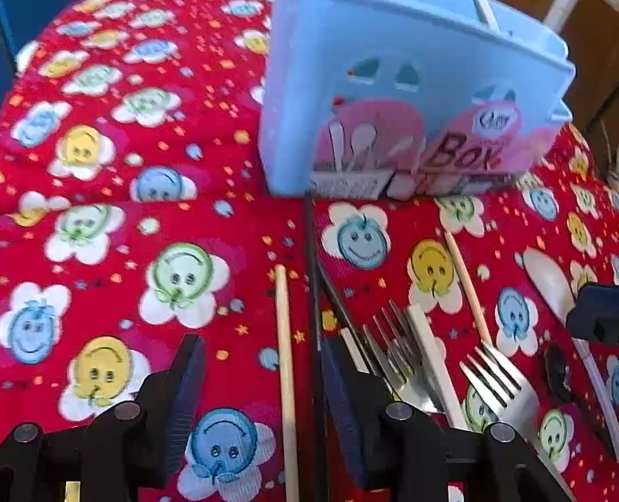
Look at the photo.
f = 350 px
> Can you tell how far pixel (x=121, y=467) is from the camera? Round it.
0.05 m
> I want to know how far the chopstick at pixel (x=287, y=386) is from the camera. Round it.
0.13 m
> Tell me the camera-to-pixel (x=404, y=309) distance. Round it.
0.15 m
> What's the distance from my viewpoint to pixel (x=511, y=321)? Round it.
0.17 m
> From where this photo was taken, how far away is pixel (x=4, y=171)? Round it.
0.15 m
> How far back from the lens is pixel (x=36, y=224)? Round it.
0.14 m
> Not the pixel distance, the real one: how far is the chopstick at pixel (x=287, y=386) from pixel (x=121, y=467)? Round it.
0.08 m
